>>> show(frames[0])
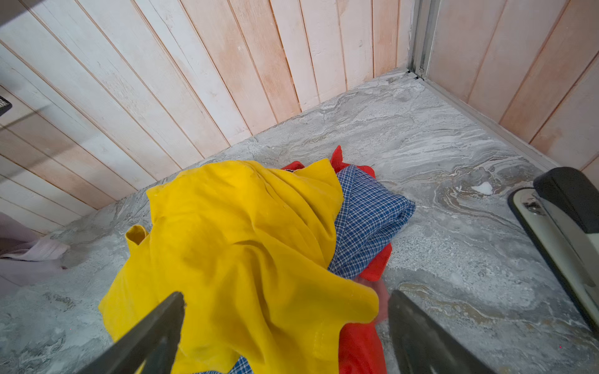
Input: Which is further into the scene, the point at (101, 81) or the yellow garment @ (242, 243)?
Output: the point at (101, 81)
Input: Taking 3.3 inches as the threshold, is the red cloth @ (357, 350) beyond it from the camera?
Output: yes
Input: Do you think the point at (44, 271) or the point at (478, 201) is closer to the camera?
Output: the point at (478, 201)
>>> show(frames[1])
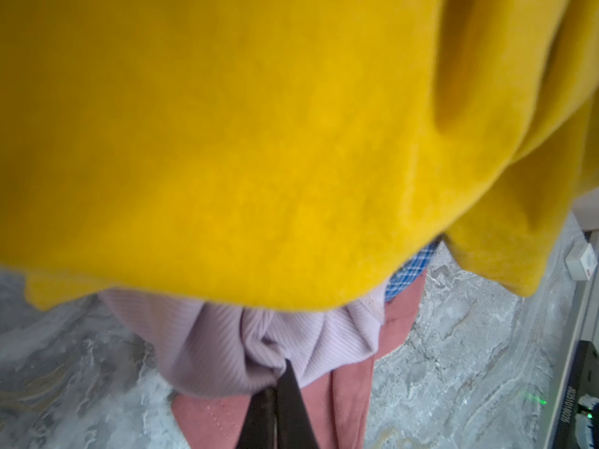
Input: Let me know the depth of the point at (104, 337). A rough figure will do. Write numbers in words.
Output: four inches
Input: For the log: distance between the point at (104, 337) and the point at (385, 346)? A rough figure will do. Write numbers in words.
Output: seven inches
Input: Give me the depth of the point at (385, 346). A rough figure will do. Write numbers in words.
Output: seven inches
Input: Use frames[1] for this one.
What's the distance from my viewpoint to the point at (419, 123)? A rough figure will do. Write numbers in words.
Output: two inches
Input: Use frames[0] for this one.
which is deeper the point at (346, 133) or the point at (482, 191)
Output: the point at (346, 133)
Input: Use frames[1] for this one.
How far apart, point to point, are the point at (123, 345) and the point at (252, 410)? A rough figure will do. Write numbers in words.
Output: three inches
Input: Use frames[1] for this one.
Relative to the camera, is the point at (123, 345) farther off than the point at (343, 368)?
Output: no
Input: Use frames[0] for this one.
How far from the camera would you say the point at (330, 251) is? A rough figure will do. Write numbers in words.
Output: seven inches
